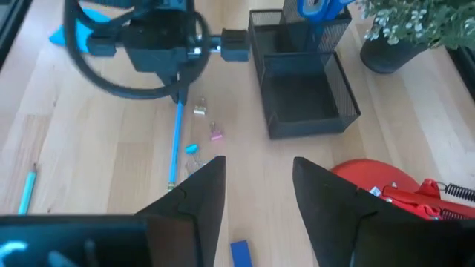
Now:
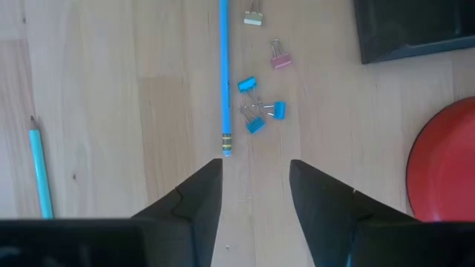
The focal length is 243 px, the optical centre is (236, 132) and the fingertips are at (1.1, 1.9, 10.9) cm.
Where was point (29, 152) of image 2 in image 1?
[21, 189]
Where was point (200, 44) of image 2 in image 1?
[163, 124]
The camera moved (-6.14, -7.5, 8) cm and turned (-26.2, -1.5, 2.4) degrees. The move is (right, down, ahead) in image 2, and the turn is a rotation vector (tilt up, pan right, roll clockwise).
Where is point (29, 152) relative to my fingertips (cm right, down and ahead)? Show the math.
In image 1: (21, 189)
Lens distortion: small
With the camera's turn undone = (21, 189) rotated by (26.2, 1.5, -2.4) degrees = (34, 85)
Disparity in y = 85 - 152 = -67 px
Pixels from centre = 85 - 132 = -47 px
Depth = (focal length * move down - pixels from centre * move ahead) / disparity = (243 * (-7.5) - (-47) * 8) / (-67) = (-1822.5 - (-376)) / (-67) = -1446.5 / (-67) = 21.6 cm
Right of the camera ≈ -18.7 cm
Down from the camera ≈ 1.8 cm
Offset = (right, down, depth) - fingertips = (-18.7, 1.8, 21.6) - (1.1, 1.9, 10.9) = (-19.8, -0.1, 10.7) cm
Between the fingers? no
